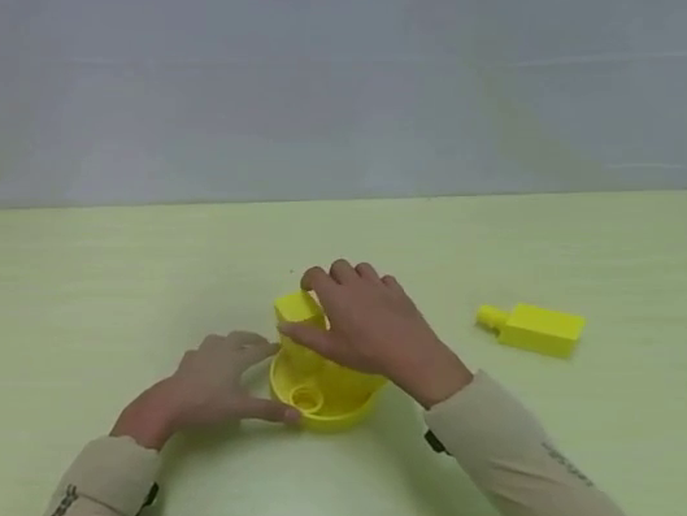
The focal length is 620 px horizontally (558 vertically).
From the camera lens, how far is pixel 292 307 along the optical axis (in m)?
0.578

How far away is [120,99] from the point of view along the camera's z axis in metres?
0.701

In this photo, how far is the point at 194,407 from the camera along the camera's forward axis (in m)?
0.506

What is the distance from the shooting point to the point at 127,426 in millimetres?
480

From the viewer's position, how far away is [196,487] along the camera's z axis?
1.734 ft

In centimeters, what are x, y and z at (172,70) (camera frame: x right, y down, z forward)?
(-19.5, -24.1, 68.0)

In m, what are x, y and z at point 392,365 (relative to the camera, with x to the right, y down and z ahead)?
(0.033, 0.087, 0.487)

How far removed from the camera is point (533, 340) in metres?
0.652

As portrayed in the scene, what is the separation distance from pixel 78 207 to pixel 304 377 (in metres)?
0.434

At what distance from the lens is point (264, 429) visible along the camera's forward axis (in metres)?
0.576

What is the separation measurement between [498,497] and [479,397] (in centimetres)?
6.8

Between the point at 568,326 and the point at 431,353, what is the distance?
0.711 ft

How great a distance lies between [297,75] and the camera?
0.707 meters

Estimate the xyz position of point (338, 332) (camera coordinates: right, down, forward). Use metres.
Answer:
(-0.007, 0.065, 0.514)

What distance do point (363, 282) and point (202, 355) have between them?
0.546 ft

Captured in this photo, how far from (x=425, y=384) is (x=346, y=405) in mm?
130

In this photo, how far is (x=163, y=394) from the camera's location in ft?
1.662
